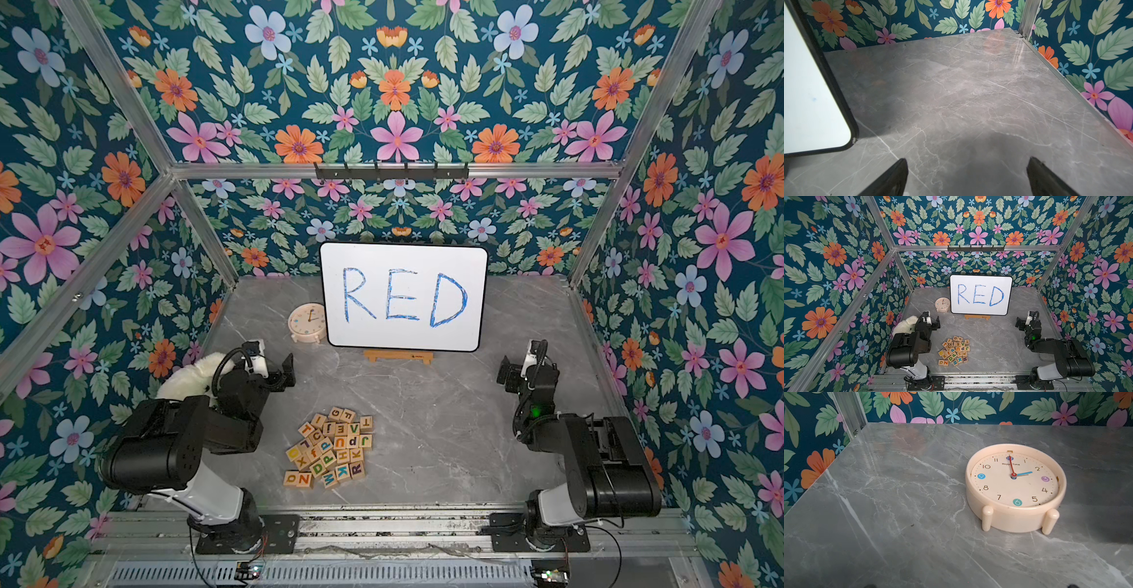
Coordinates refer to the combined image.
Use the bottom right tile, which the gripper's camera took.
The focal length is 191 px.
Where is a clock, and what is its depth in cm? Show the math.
Position in the image: (1014, 489)
Opposite edges: (966, 485), (1065, 491)
Size in pixels = √((1065 − 966)² + (491 − 485)²) = 99 px
Actual size ≈ 11.4 cm
Distance from the camera = focal length × actual size / size in pixels = 191 × 11.4 / 99 = 22.0 cm
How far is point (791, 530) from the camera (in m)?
0.225
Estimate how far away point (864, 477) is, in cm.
29.4
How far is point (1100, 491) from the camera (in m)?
0.273
